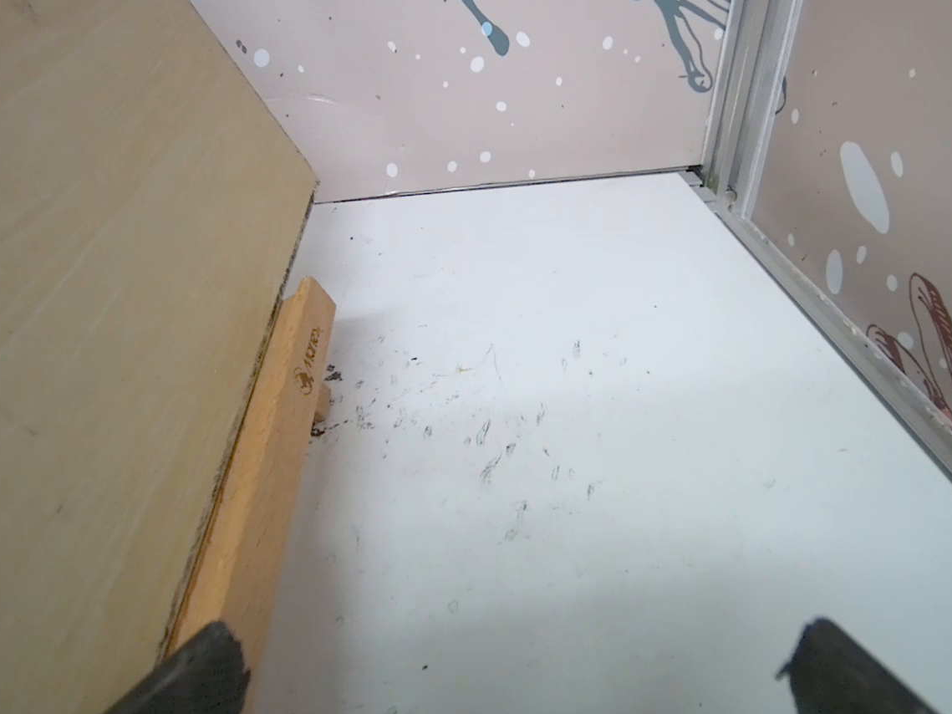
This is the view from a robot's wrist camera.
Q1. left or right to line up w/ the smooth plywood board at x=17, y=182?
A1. Pretty sure it's left.

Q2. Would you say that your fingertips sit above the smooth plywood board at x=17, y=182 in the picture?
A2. No.

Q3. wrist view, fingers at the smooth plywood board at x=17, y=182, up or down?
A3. Should be up.

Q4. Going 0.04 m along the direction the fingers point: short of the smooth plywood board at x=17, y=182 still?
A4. Yes

